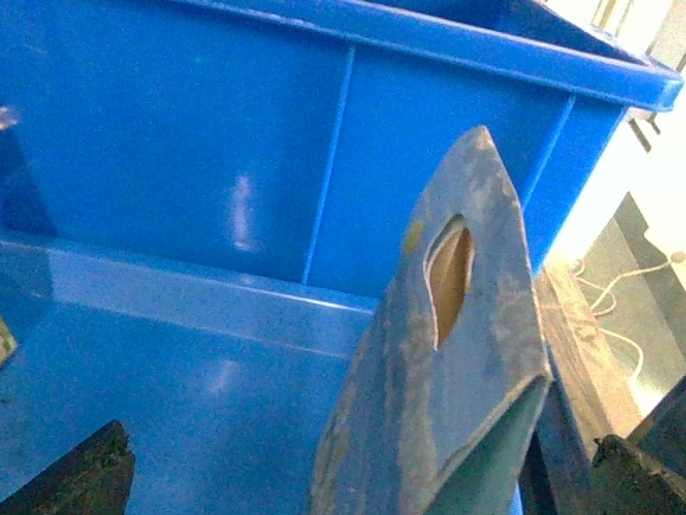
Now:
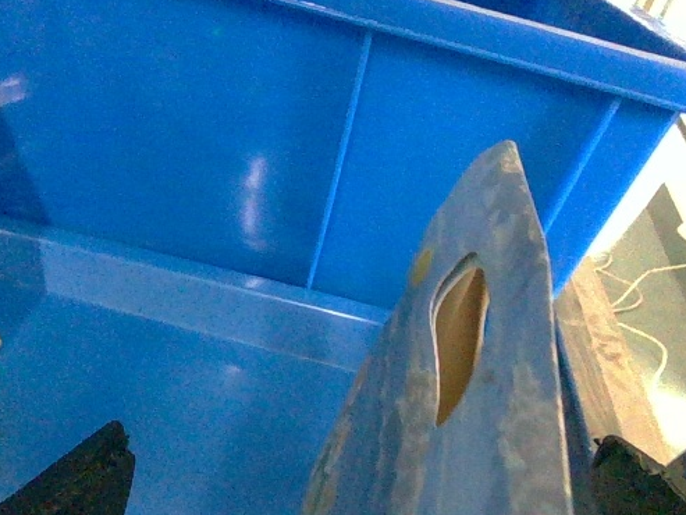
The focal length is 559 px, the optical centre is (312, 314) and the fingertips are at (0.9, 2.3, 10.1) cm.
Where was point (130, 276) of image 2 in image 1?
[132, 279]
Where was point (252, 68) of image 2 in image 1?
[243, 82]
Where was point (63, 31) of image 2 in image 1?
[65, 52]
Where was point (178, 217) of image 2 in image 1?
[176, 223]
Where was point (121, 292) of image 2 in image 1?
[124, 296]
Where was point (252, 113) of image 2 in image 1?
[244, 123]
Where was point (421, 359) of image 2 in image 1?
[419, 307]
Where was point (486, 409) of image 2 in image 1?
[478, 313]
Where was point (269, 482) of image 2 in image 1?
[275, 463]
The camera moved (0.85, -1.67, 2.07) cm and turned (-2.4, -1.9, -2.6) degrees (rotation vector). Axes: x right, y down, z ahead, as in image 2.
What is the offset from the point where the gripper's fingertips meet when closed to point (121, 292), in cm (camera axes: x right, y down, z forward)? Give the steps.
Same point in image 1: (124, 296)
Lens distortion: small
Without the rotation = (124, 296) rotated by (2.4, 1.9, 2.6) degrees = (145, 265)
Parallax in y = 265 - 292 = -27 px
Pixels from centre = 265 - 314 = -49 px
Depth = (focal length * move down - pixels from centre * move ahead) / parallax = (559 * (-1.67) - (-49) * 2.07) / (-27) = (-933.53 - (-101.43)) / (-27) = -832.1 / (-27) = 30.8 cm
Right of the camera = (x - centre x) * depth / focal length = (121 - 312) * 30.8 / 559 = -10.5 cm
Down from the camera = (y - centre y) * depth / focal length = (292 - 314) * 30.8 / 559 = -1.2 cm
Offset = (right, down, depth) - fingertips = (-10.5, -1.2, 30.8) - (0.9, 2.3, 10.1) = (-11.4, -3.5, 20.7) cm
Would the fingertips close on that exact spot? no
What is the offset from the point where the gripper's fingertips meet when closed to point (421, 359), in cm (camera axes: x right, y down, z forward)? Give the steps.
Same point in image 1: (419, 307)
Lens distortion: small
Without the rotation = (419, 307) rotated by (2.4, 1.9, 2.6) degrees = (439, 289)
Parallax in y = 289 - 359 = -70 px
Pixels from centre = 289 - 314 = -25 px
Depth = (focal length * move down - pixels from centre * move ahead) / parallax = (559 * (-1.67) - (-25) * 2.07) / (-70) = (-933.53 - (-51.75)) / (-70) = -881.78 / (-70) = 12.6 cm
Right of the camera = (x - centre x) * depth / focal length = (421 - 312) * 12.6 / 559 = 2.5 cm
Down from the camera = (y - centre y) * depth / focal length = (359 - 314) * 12.6 / 559 = 1.0 cm
Offset = (right, down, depth) - fingertips = (2.5, 1.0, 12.6) - (0.9, 2.3, 10.1) = (1.6, -1.3, 2.5) cm
Would the fingertips close on that exact spot? no
